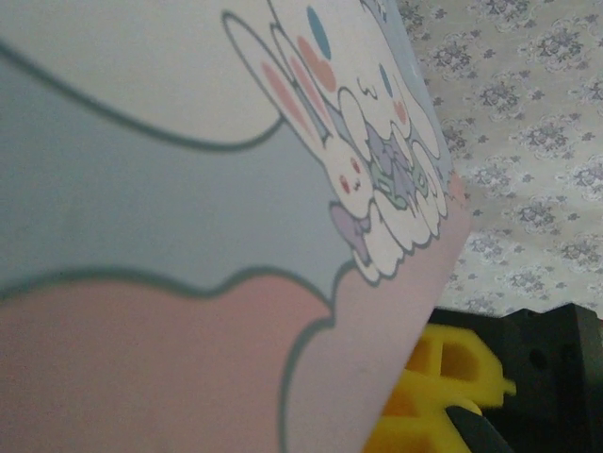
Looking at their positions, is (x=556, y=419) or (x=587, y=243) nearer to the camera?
(x=556, y=419)

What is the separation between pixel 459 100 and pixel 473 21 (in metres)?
0.103

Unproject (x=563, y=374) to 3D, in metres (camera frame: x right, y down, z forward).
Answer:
(0.077, 0.044, 0.109)

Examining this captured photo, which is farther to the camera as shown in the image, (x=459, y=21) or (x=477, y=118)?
(x=477, y=118)

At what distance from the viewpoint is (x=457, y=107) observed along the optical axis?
0.542 metres

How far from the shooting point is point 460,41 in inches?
20.08

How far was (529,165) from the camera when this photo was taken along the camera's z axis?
21.05 inches

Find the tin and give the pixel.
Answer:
(188, 189)

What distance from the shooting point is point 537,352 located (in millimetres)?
115

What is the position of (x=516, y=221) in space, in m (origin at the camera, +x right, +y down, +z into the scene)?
(0.327, -0.009, 0.569)

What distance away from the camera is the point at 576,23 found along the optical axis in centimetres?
45.7

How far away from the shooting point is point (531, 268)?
0.587m

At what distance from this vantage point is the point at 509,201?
0.563 metres

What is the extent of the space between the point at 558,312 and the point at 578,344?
0.011 meters

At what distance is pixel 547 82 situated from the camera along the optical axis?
0.489 m

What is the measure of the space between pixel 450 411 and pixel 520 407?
61mm

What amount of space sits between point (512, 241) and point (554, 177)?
113mm

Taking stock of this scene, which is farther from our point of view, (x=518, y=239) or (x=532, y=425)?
(x=518, y=239)
